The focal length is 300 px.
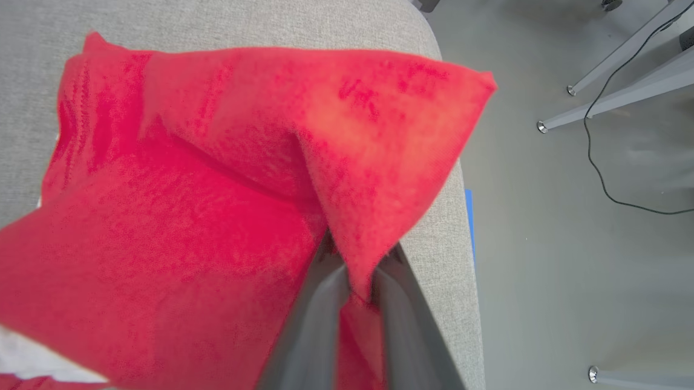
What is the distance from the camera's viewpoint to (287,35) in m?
0.234

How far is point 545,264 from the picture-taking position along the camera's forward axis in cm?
80.6

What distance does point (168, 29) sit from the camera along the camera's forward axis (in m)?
0.201

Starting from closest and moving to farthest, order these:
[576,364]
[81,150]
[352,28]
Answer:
[81,150] < [352,28] < [576,364]

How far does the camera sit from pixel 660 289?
852 mm

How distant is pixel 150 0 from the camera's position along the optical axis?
20.3cm

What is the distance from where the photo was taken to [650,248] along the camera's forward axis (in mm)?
910

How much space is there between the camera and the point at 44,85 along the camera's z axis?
0.546ft

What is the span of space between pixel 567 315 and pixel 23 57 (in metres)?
1.066

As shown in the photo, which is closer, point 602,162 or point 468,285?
point 468,285

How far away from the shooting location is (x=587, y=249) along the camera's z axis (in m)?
0.859

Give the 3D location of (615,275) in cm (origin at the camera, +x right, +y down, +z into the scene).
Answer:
(80.0, 24.0, 86.0)

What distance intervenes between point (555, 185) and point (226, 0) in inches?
39.27

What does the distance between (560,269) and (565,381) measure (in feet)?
0.917

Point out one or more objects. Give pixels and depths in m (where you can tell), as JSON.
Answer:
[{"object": "floor", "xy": [567, 245], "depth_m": 0.843}, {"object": "garment", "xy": [203, 214]}]

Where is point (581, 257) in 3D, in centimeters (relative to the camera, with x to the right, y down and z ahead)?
(67.8, 18.0, 84.3)

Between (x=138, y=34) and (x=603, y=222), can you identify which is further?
(x=603, y=222)

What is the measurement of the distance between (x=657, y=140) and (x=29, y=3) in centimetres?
158.5
